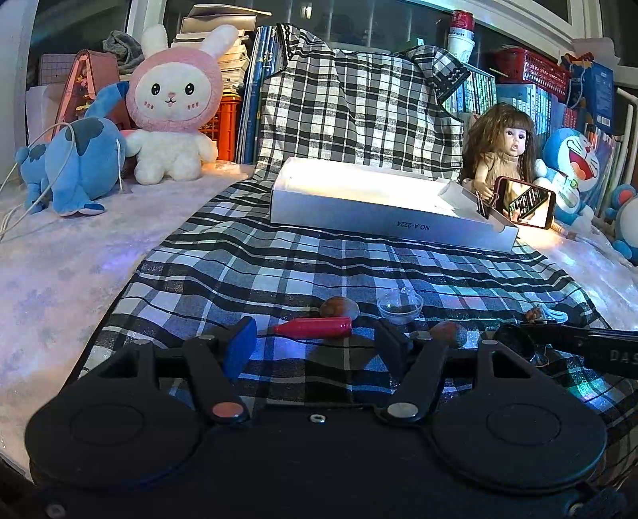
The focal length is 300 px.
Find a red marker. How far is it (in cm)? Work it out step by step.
Pixel: (322, 327)
Edge pixels: (272, 329), (351, 327)
Apparent size = sqrt((351 - 272)^2 + (329 - 327)^2) = 79 px
Physical size: about 4.6 cm
Distance = focal length * physical size / apparent size = 300 * 4.6 / 79 = 17.5 cm
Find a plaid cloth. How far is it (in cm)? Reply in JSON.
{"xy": [227, 265], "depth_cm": 21.7}
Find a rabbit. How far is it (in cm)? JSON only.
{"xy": [176, 89], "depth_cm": 36.3}
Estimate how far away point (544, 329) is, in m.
0.16
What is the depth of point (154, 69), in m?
0.34
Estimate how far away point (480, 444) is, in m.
0.04
